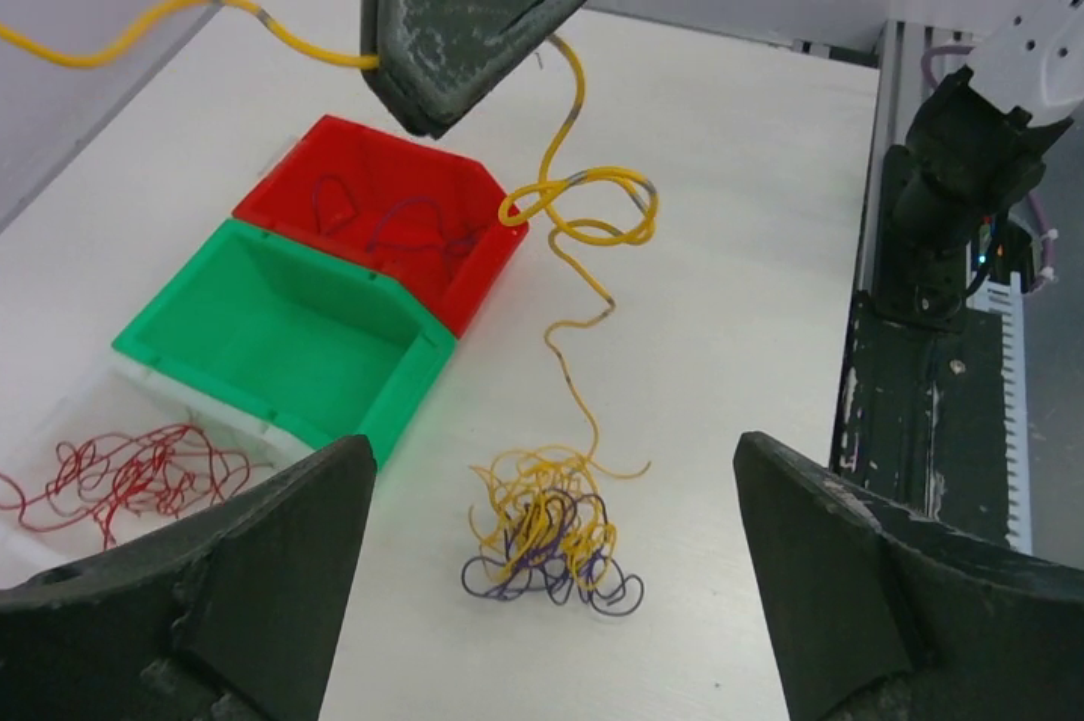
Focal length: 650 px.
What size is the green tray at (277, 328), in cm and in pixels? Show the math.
Actual span ≈ 18.3 cm
Opposite edges: (176, 277), (423, 397)
Span in pixels = √((423 − 176)² + (397 − 277)²) = 275 px
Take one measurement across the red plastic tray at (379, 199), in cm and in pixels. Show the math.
Actual span ≈ 18.3 cm
Opposite edges: (289, 153), (501, 268)
Span in pixels = √((501 − 289)² + (268 − 153)²) = 241 px
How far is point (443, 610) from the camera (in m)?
0.406
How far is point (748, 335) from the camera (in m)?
0.508
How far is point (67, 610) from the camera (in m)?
0.057
